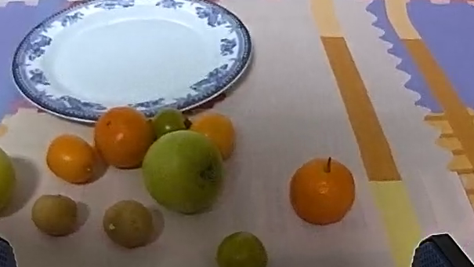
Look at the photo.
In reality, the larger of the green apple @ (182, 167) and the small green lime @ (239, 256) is the green apple.
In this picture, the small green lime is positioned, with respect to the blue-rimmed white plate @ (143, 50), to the right.
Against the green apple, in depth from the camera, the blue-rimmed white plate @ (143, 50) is farther.
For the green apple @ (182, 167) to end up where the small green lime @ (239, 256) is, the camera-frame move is 3.1 centimetres to the right, 4.4 centimetres down and 2.7 centimetres back.
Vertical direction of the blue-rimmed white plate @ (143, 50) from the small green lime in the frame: up
